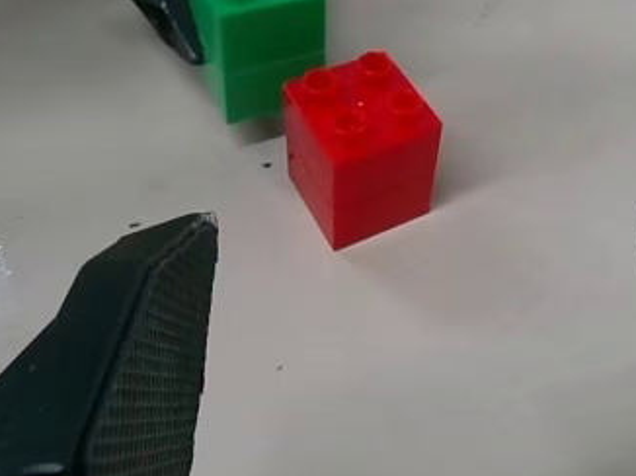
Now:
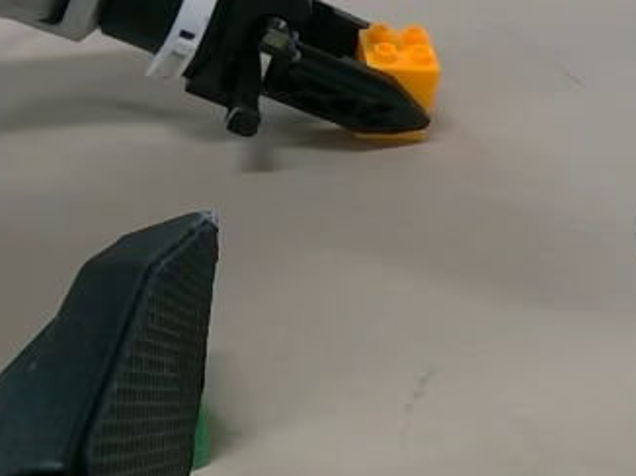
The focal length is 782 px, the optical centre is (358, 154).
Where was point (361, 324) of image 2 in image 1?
out of view
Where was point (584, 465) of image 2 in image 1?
[627, 72]
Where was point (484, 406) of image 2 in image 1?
[542, 35]
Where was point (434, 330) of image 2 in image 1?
out of view
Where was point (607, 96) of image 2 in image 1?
out of view
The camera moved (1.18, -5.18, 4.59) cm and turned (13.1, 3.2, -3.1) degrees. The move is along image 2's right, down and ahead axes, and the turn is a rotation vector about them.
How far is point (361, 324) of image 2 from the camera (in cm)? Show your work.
Same point in image 1: out of view, so can't triangulate
Estimated depth ≈ 25.8 cm
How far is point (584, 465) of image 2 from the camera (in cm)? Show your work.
Same point in image 1: (627, 72)
Lens distortion: small
Without the rotation = (627, 72) rotated by (-13.1, -3.2, 3.1) degrees = (579, 265)
Shift in y = 265 - 465 = -200 px
Pixels from centre = 265 - 154 = 111 px
Depth = (focal length · move down - pixels from centre · move ahead) / shift = (782 · (-5.18) - 111 · 4.59) / (-200) = (-4050.76 - 509.49) / (-200) = -4560.25 / (-200) = 22.8 cm
